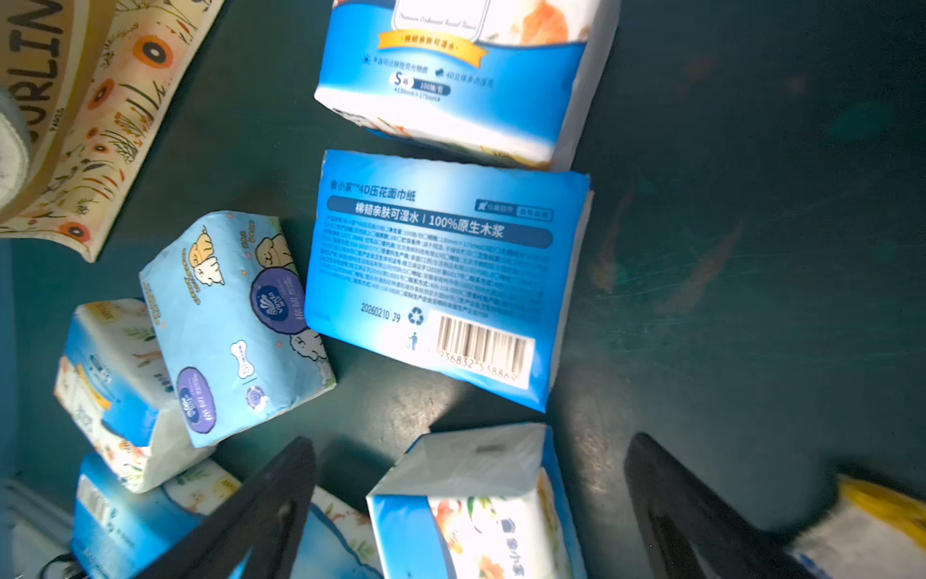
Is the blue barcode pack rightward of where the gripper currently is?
no
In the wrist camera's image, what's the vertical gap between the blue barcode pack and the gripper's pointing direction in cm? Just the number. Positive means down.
-1.9
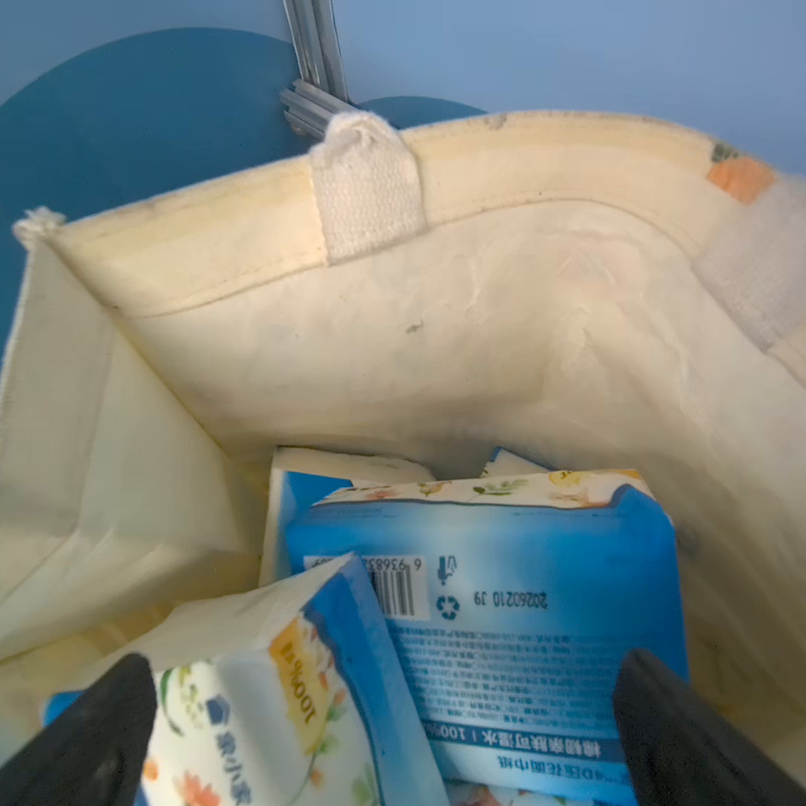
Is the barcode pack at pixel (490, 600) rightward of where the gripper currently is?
yes
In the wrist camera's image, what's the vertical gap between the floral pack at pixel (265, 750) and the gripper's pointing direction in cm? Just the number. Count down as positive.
+2.7
